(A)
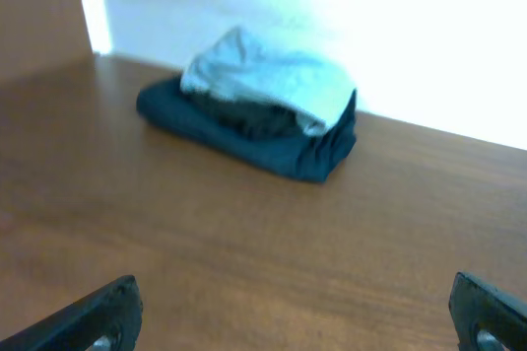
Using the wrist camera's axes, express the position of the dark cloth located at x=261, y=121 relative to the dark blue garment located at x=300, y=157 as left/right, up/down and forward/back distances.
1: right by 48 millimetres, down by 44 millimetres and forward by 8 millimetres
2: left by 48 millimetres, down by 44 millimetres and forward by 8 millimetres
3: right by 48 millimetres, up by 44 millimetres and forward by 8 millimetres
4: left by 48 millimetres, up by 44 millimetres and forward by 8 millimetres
4
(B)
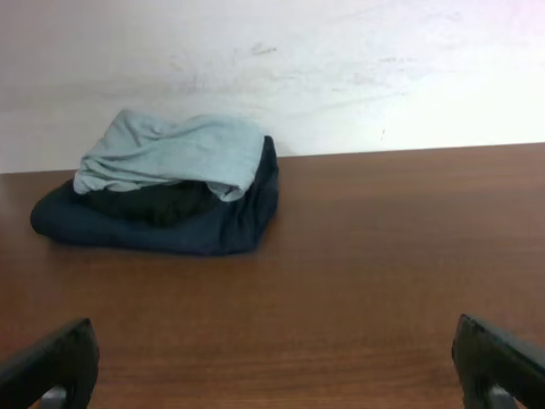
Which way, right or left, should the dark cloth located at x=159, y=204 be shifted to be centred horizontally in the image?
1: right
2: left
1
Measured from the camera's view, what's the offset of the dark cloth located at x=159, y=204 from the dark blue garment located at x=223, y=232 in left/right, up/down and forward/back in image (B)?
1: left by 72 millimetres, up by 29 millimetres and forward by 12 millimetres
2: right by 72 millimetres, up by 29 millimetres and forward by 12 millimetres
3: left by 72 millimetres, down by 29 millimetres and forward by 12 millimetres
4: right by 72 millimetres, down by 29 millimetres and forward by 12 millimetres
1
